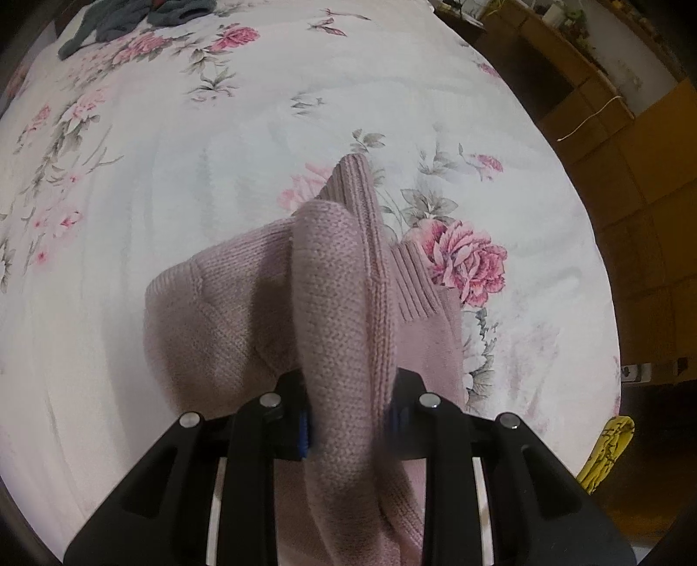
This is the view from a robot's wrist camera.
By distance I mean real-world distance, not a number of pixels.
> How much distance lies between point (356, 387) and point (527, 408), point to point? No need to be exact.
31 cm.
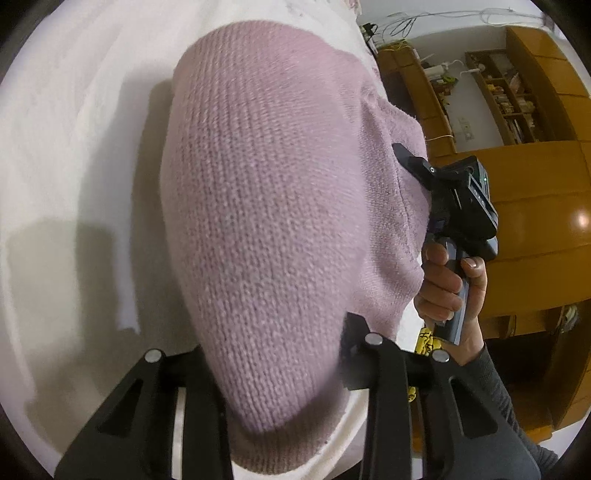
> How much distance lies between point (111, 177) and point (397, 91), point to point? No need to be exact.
197 cm.
